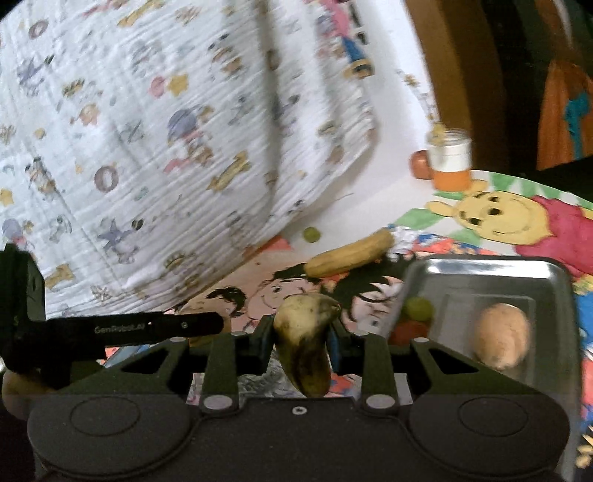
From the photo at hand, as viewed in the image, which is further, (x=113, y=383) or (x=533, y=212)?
(x=533, y=212)

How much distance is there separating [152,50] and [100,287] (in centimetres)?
33.8

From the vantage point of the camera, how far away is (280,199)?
17.03 inches

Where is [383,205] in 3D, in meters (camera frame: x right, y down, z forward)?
(0.152, -0.091, 0.487)

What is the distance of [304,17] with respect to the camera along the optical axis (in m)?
0.33

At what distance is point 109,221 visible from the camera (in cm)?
30.5

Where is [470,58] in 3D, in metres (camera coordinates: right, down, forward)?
(0.350, -0.404, 0.376)

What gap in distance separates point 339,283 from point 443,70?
0.46 meters

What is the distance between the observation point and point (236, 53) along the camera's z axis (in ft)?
0.98

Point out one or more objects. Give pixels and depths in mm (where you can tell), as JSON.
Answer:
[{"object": "steel tray", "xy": [548, 267]}, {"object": "small green fruit", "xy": [311, 234], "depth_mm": 456}, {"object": "red fruit", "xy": [420, 163], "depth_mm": 502}, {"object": "tan round fruit", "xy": [502, 335], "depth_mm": 166}, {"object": "dark-spotted banana", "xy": [305, 340], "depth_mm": 115}]

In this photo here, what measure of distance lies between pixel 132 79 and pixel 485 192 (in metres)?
0.58

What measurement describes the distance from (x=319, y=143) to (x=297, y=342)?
14.55 inches

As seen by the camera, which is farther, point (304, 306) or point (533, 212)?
point (533, 212)

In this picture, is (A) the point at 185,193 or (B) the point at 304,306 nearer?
(B) the point at 304,306

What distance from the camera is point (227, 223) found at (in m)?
0.39

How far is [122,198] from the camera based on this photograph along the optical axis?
0.996 ft

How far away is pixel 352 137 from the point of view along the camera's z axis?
44.6cm

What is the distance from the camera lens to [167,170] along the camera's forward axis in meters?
0.32
